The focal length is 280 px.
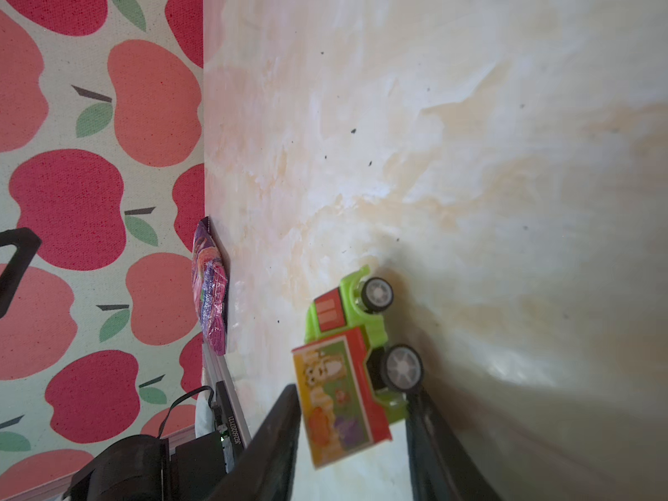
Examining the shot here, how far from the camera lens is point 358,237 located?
12.6cm

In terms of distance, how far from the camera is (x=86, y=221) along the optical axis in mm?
501

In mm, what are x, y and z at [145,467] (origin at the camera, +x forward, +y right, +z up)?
(317, -199, -215)

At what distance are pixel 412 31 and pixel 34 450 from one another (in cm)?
85.4

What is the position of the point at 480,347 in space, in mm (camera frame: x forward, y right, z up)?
(79, 42, -26)

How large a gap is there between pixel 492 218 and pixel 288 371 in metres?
0.176

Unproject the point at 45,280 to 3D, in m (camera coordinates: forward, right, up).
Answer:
(0.499, -0.481, -0.046)

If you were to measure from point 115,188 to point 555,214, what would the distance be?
2.053 ft

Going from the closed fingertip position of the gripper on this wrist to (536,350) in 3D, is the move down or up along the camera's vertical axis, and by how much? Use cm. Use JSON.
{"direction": "up", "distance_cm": 2.5}

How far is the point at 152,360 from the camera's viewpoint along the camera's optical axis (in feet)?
2.026

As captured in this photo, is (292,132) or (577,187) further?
(292,132)

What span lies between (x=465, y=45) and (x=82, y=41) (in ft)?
1.987

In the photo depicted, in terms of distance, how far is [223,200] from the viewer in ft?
1.227

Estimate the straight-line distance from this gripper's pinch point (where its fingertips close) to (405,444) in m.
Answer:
0.032

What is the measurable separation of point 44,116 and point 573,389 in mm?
658

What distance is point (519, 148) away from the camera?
66mm

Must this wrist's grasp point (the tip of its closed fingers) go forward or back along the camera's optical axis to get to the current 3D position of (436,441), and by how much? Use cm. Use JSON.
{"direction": "back", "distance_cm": 2.4}

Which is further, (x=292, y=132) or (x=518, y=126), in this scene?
(x=292, y=132)

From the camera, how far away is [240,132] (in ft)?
0.940

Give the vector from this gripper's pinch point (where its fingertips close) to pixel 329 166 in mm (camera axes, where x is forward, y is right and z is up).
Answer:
(47, -8, 88)

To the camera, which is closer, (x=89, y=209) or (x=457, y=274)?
(x=457, y=274)

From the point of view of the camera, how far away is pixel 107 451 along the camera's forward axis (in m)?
0.328

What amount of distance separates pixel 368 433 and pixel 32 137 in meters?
0.624

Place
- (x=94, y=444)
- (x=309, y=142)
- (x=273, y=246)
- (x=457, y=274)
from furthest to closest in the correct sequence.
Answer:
(x=94, y=444)
(x=273, y=246)
(x=309, y=142)
(x=457, y=274)

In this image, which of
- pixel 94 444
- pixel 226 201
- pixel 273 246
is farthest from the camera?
pixel 94 444

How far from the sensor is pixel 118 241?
53.2 cm

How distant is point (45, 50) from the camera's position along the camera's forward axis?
1.392 feet
